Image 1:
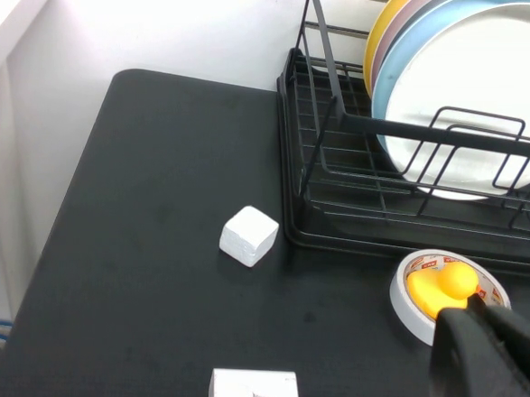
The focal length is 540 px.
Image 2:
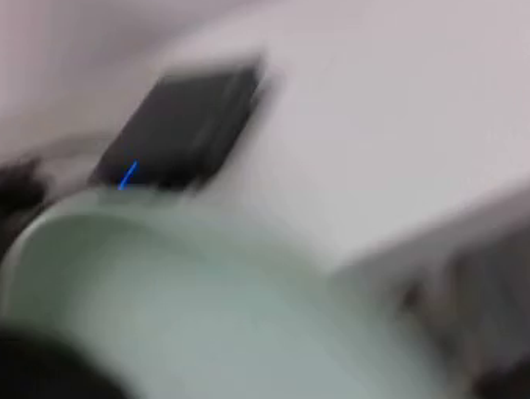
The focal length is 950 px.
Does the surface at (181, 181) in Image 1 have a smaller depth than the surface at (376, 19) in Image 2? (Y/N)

Y

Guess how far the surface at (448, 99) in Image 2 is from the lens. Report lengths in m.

0.892

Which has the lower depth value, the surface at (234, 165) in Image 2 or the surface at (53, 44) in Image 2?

surface at (234, 165) in Image 2

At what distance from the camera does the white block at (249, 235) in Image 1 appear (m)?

0.447

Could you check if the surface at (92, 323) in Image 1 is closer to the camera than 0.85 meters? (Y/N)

Y

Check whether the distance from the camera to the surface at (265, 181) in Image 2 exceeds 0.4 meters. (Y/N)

Y

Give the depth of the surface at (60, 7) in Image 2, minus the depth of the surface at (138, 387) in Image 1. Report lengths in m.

0.859

